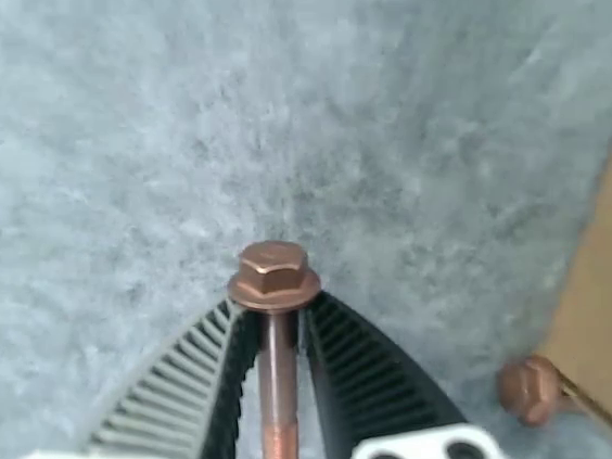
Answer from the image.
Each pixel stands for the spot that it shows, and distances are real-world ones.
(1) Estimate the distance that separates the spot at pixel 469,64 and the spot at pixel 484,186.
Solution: 1.2 inches
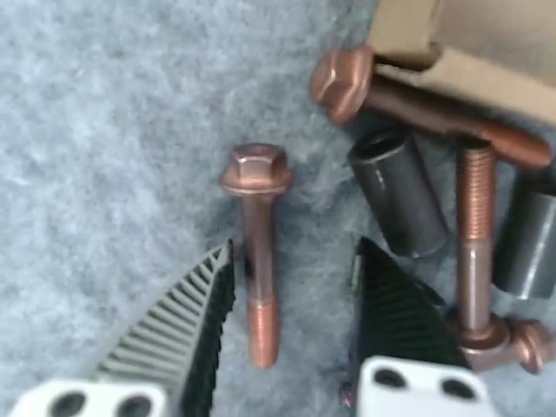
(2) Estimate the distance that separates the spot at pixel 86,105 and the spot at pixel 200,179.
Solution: 1.4 inches
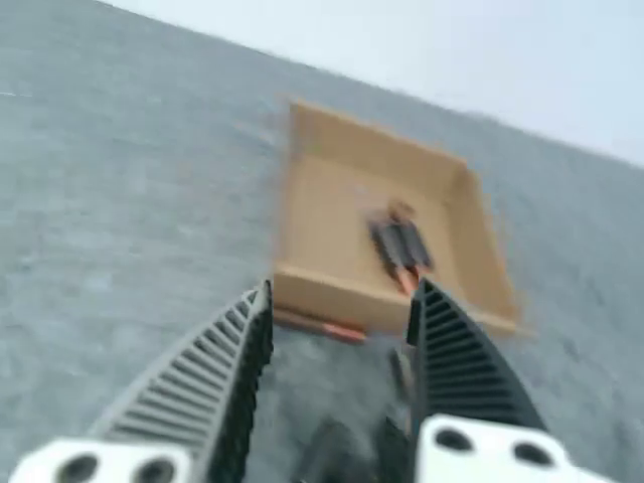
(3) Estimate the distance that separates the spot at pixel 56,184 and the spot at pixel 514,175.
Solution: 16.8 inches
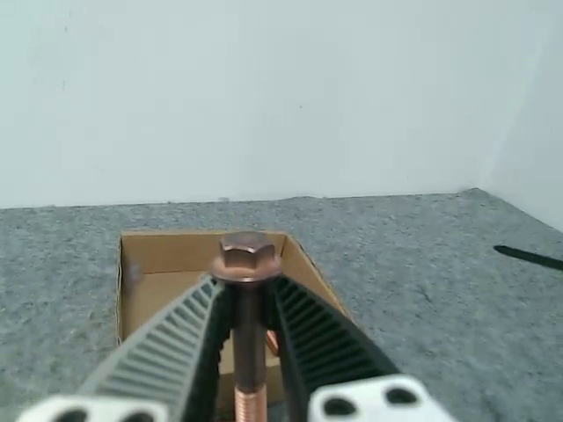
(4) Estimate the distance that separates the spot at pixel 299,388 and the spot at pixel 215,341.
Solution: 1.0 inches
